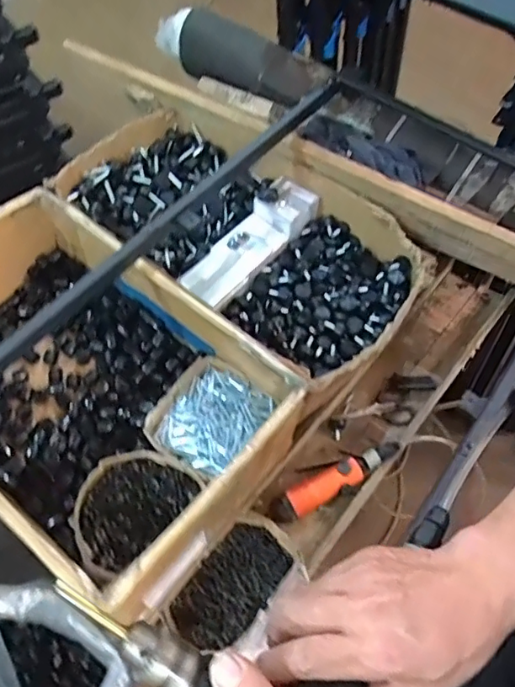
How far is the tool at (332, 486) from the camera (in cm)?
80.7
